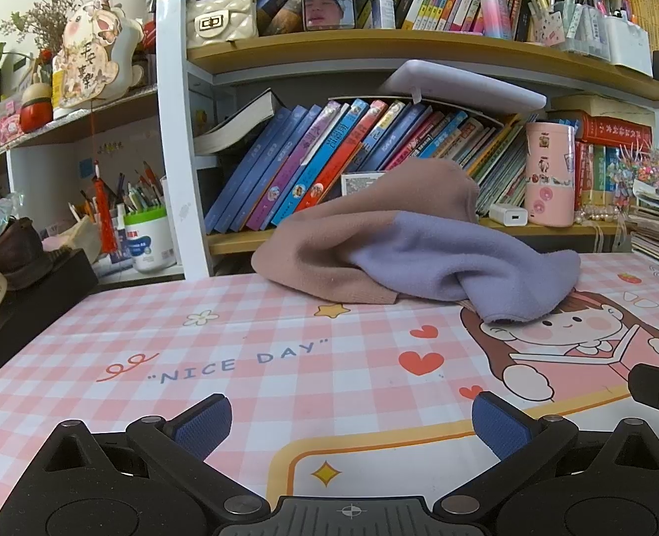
Q1. camera-to-spot at x=298, y=244 minus camera-to-spot at x=106, y=509?
[1] 187 mm
[2] 329 mm
A1. 2

Q2. If you measured straight from the spot at x=106, y=509 to the spot at x=271, y=10 with a ruler, what would you get?
[1] 431 mm
[2] 633 mm
A2. 2

Q3. Is the camera more than 500 mm away from the spot at x=63, y=198?
[1] No
[2] Yes
A3. 2

Q4. what's the real distance the spot at x=232, y=179 to the spot at x=298, y=244
[1] 365 mm
[2] 258 mm
A4. 2

Q5. Range to the spot at x=611, y=442?
[1] 36 mm
[2] 59 mm
[3] 22 mm
A5. 2

